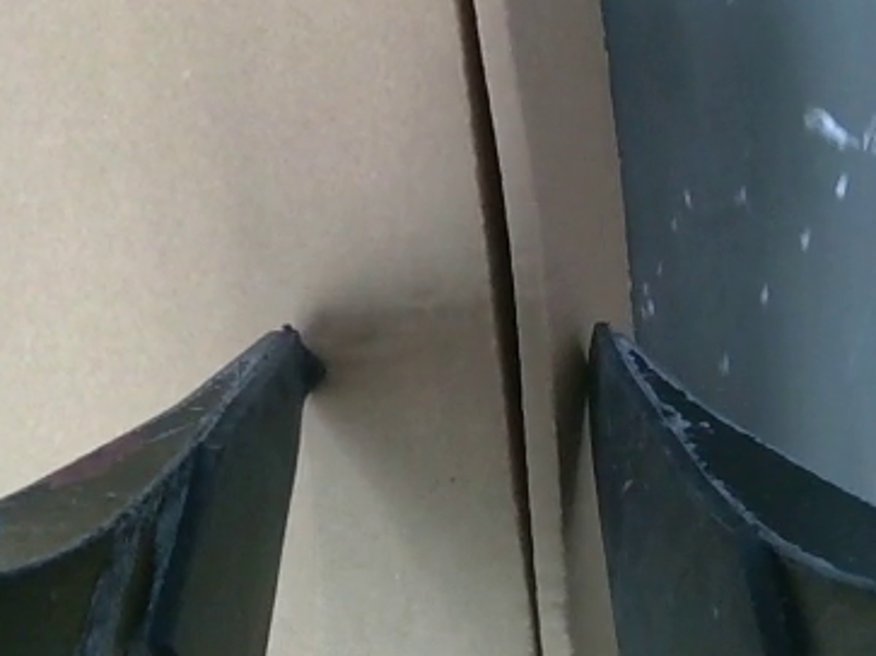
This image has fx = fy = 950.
Query: Is the cardboard @ [189, 39] left or right of the robot hand?
Result: left
Query: Could you estimate how far the cardboard @ [189, 39] is from the camera? Report lengths in millimetres.
Result: 149 millimetres
